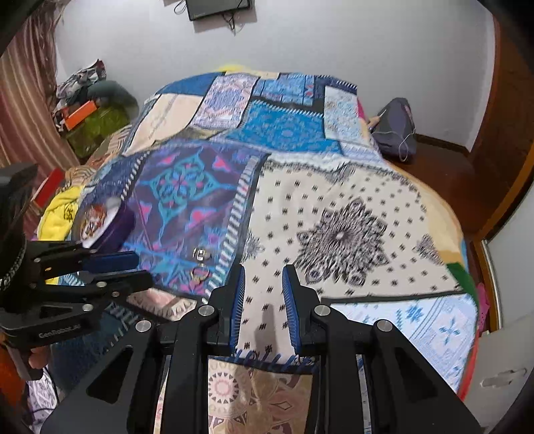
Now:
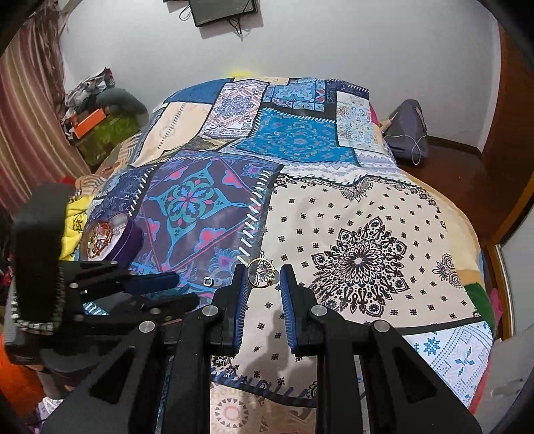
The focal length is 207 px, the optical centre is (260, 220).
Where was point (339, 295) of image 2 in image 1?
[321, 267]
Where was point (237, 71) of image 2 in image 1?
[228, 65]
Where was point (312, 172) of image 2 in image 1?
[298, 159]
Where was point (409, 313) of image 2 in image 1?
[390, 284]
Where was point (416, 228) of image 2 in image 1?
[396, 209]
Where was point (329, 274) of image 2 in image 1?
[313, 249]
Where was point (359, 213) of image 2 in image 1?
[341, 195]
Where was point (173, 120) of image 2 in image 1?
[164, 111]
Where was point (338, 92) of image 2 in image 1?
[326, 88]
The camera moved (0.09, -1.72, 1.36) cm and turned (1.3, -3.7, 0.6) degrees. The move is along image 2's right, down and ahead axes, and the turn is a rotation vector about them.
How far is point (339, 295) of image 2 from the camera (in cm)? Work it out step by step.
Same point in image 1: (321, 267)
Lens distortion: too large to triangulate
Depth by eye ≈ 14.4 cm
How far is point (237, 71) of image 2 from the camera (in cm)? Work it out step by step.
Same point in image 1: (228, 65)
Lens distortion: too large to triangulate
Depth by eye ≈ 112.6 cm
